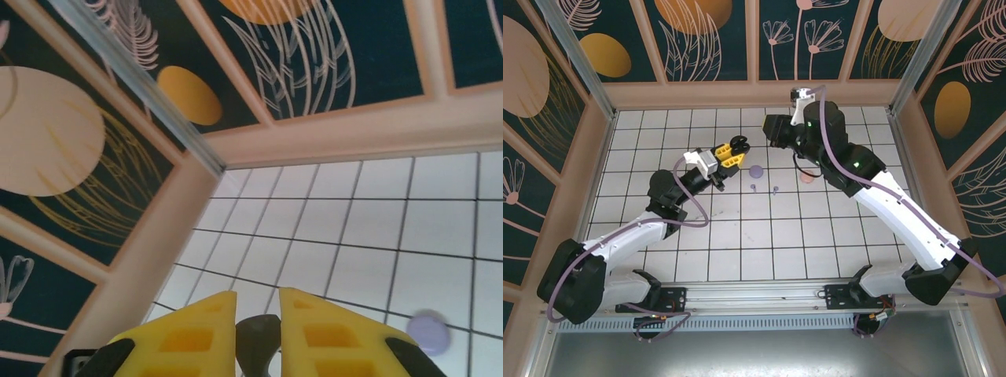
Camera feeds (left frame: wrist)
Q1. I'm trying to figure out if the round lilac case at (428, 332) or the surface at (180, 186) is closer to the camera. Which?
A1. The round lilac case at (428, 332), by the look of it.

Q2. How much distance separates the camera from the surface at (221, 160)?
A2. Approximately 942 millimetres.

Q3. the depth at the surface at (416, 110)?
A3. 542 millimetres from the camera.

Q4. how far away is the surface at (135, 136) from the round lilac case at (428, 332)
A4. They're about 712 millimetres apart.

